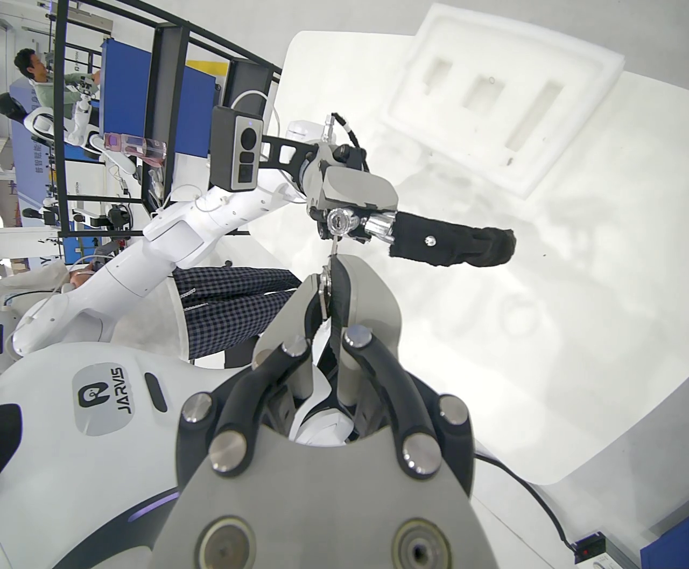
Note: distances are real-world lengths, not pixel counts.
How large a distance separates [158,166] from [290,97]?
86.1 centimetres

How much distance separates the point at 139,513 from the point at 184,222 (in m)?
0.411

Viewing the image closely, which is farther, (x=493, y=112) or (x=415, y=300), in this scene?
(x=415, y=300)

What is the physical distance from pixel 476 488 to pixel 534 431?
1.012 m

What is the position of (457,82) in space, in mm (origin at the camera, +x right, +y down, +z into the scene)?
(198, -311, 405)

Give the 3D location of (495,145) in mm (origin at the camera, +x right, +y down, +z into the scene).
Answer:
(244, -195, 384)

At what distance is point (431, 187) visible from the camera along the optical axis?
1.601 feet

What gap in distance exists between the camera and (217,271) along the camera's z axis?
45.06 inches

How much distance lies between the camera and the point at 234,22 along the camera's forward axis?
80.58 inches

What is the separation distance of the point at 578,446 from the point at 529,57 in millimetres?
595

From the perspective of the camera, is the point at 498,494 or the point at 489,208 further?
the point at 498,494

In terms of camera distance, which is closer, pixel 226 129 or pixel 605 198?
pixel 226 129

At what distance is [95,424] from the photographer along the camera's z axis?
0.269 metres

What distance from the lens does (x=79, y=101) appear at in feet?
7.543

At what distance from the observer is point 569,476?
2.842 ft

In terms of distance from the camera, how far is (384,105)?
48.8 cm

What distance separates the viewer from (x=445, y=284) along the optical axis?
0.488 metres
